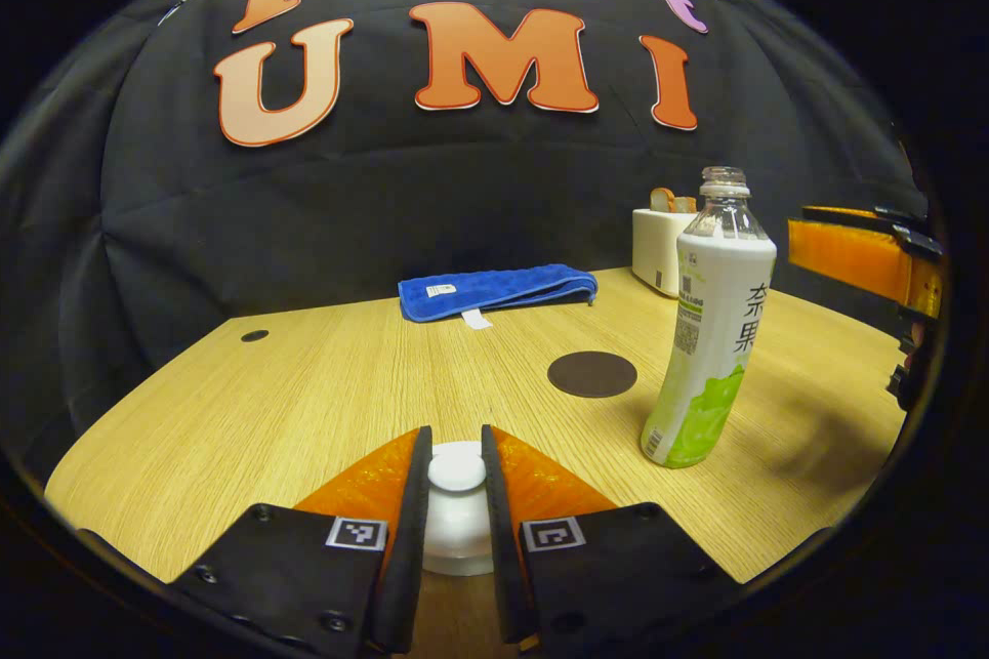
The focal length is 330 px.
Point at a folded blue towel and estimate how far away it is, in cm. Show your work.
Position in the image: (499, 290)
Opposite edges: (399, 303), (594, 278)
Span in pixels = √((594 − 399)² + (303 − 278)²) = 197 px
Physical span ≈ 34.9 cm
Distance from the camera = focal length × physical span / span in pixels = 330 × 34.9 / 197 = 58.5 cm
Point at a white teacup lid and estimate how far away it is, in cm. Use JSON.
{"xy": [457, 526], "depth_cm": 8.4}
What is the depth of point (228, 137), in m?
0.444
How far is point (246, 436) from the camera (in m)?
0.246
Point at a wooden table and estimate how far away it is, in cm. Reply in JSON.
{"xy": [288, 403], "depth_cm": 31.2}
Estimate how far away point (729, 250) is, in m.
0.119
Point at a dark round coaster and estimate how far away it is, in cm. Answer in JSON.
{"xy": [591, 373], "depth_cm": 32.1}
